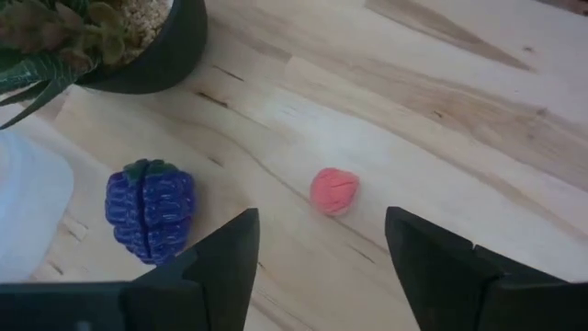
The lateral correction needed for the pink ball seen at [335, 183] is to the right.
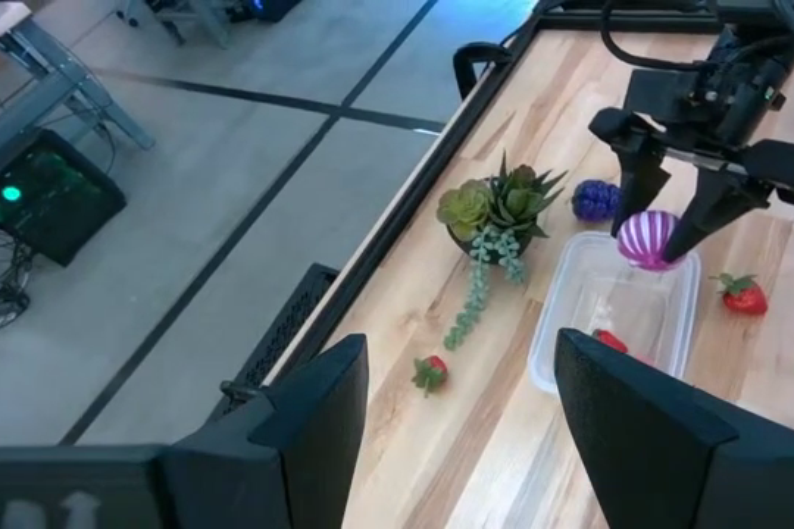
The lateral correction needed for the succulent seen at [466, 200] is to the right.
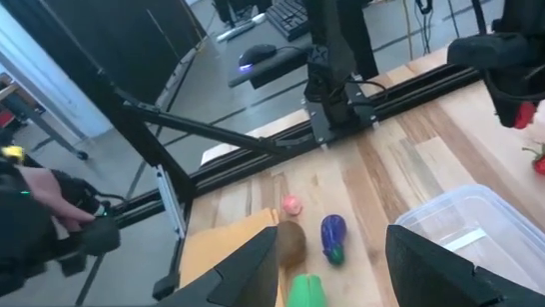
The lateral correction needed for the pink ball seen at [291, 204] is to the left.
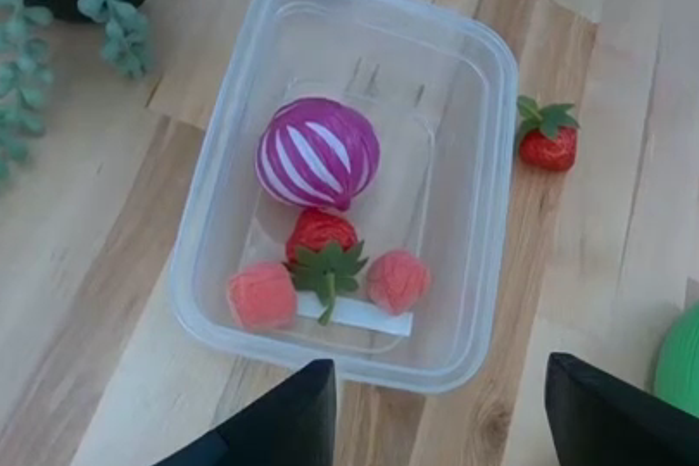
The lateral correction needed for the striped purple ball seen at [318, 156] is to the left.
